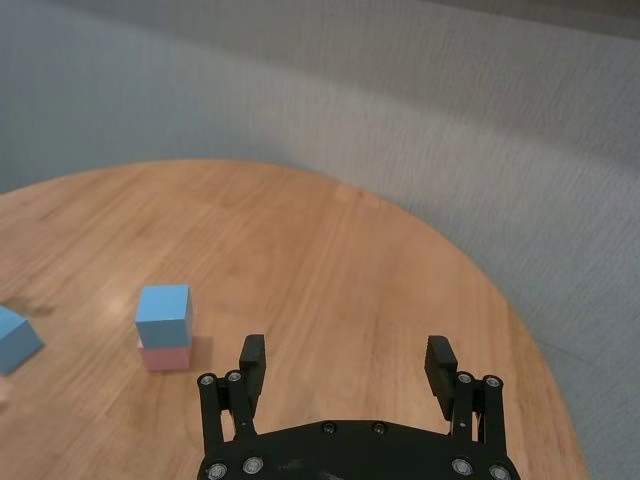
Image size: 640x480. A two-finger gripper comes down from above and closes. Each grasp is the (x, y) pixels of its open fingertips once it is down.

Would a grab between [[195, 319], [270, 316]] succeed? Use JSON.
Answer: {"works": false, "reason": "finger_hits_object"}

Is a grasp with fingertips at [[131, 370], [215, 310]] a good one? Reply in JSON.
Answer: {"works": true}

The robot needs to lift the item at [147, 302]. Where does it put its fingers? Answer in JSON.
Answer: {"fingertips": [[130, 332], [210, 330]]}

